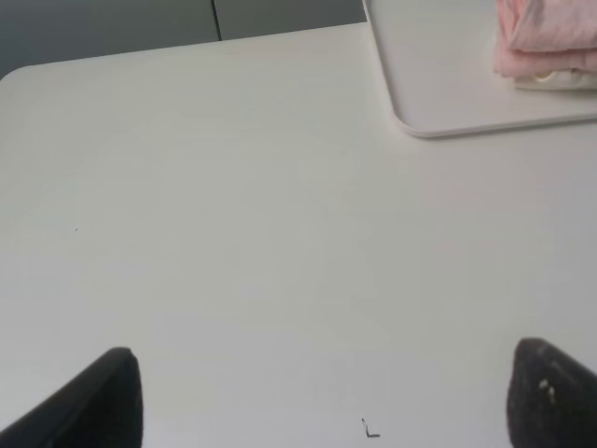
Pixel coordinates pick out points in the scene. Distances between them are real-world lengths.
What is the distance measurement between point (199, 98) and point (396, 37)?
231 millimetres

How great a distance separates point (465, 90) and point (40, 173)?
42.0 cm

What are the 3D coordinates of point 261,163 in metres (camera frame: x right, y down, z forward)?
(-0.034, -0.053, 0.528)

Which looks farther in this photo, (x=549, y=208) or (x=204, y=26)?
(x=204, y=26)

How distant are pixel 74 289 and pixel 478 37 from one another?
0.48 metres

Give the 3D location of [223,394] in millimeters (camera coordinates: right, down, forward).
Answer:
(-51, 118, 387)

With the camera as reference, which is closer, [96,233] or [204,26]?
[96,233]

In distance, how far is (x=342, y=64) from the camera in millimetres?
616

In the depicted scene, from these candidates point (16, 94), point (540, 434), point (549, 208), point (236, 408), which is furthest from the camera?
point (16, 94)

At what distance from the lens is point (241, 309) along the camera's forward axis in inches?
16.88

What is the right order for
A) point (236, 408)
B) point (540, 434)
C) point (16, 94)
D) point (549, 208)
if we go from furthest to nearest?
1. point (16, 94)
2. point (549, 208)
3. point (236, 408)
4. point (540, 434)

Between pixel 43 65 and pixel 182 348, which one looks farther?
pixel 43 65

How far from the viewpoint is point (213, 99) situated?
0.59 metres

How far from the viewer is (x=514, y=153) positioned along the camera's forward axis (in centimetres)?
51.4

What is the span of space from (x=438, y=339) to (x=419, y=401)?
49 mm

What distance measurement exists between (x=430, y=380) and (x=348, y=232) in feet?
0.45

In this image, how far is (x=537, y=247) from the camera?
446 mm

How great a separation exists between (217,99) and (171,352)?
11.30 inches

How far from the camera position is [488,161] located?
1.674ft

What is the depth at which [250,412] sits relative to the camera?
37.8 centimetres

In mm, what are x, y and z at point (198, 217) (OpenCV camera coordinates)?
(-86, -3, 490)

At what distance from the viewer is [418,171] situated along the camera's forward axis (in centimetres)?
50.7

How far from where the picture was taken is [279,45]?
0.65m
